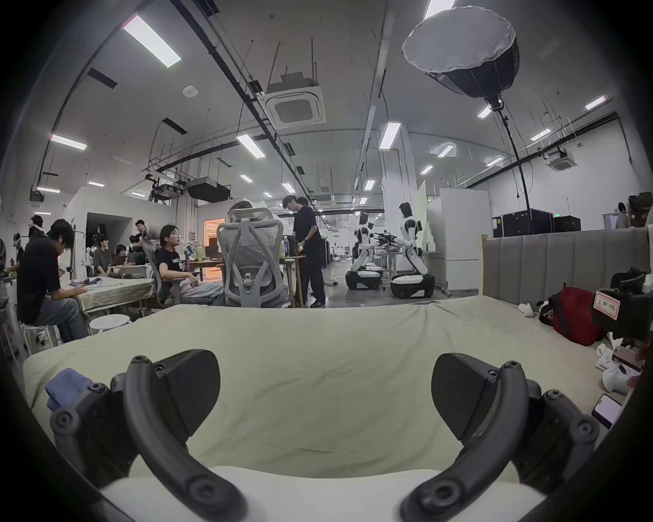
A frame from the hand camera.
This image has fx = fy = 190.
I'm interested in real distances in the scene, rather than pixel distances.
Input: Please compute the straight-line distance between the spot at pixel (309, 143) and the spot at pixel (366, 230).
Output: 4.41 m
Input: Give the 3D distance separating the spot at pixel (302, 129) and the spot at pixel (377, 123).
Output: 2.42 m
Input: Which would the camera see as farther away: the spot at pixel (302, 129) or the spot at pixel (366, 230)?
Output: the spot at pixel (302, 129)
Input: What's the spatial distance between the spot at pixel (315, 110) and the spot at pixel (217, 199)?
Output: 5.40 m
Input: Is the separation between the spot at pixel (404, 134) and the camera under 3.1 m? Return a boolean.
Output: false
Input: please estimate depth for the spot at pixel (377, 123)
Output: 4.92 m
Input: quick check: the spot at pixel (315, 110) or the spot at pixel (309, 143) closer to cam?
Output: the spot at pixel (315, 110)
